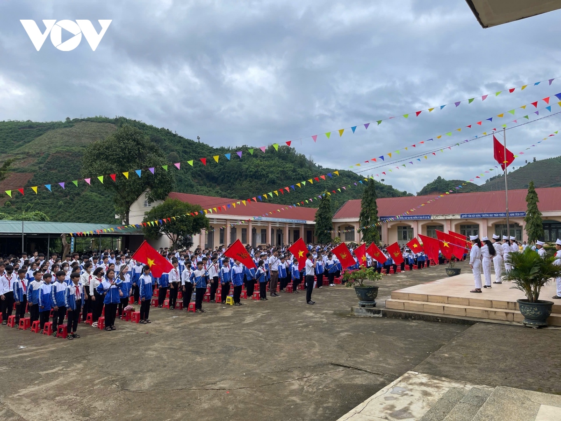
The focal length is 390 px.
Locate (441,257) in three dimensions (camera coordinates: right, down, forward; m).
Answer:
(11.49, 3.38, 27.62)

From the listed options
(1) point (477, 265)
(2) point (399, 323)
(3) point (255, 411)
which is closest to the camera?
(3) point (255, 411)

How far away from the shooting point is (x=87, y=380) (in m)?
5.10

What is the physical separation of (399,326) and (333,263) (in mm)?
8194

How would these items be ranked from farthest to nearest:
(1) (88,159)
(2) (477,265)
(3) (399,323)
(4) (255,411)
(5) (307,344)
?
(1) (88,159)
(2) (477,265)
(3) (399,323)
(5) (307,344)
(4) (255,411)

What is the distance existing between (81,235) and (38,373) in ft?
61.5

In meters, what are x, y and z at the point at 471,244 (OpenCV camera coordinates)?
(11.59, 2.06, 23.50)

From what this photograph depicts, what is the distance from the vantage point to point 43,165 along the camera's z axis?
46625 millimetres

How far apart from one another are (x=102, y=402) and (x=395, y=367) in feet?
12.5

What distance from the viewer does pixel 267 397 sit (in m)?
4.49

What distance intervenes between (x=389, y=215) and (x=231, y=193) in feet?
80.2

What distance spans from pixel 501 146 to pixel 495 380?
46.7ft

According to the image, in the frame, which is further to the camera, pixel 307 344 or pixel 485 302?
pixel 485 302

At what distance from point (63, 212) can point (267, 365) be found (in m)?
38.3

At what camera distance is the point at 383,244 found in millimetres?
31891

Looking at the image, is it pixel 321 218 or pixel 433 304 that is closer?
pixel 433 304

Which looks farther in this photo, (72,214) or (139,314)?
(72,214)

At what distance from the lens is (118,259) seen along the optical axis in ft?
41.7

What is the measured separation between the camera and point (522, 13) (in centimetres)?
257

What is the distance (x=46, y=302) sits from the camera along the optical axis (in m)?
7.64

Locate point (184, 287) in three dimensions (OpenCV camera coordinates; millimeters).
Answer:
(-2555, 2068, 10352)

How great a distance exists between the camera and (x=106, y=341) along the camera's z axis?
7176mm

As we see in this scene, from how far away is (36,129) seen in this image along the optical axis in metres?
65.6
